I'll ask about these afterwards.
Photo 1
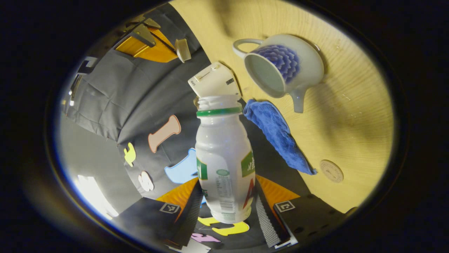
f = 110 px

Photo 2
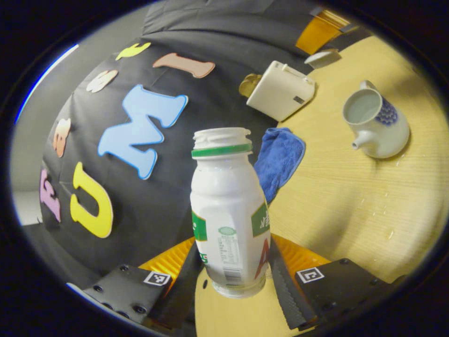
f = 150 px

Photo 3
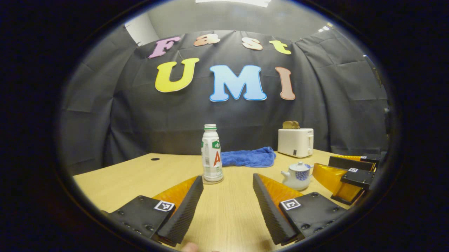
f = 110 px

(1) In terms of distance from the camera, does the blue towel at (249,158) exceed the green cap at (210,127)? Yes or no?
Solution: yes
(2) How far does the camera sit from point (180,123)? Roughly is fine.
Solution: Close to 698mm.
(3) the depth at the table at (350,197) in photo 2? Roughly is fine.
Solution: Roughly 140mm.
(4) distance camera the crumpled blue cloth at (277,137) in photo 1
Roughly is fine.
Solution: Around 361mm.
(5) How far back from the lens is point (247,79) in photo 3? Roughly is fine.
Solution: Depth: 714mm.
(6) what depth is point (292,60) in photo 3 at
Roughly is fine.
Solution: 739mm, roughly.
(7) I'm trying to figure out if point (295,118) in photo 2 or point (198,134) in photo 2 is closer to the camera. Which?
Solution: Going with point (198,134) in photo 2.
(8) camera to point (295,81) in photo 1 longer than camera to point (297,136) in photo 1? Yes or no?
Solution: no
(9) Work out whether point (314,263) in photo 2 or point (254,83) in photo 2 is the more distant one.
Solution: The more distant is point (254,83) in photo 2.
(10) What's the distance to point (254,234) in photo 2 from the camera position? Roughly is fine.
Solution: Its depth is about 83mm.
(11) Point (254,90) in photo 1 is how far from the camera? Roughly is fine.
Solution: That's 344mm.
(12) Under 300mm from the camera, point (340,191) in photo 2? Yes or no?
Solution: yes
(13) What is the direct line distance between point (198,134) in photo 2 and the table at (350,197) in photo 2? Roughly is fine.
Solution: They're about 198mm apart.
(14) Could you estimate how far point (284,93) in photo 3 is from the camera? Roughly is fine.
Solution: I'd say 718mm.
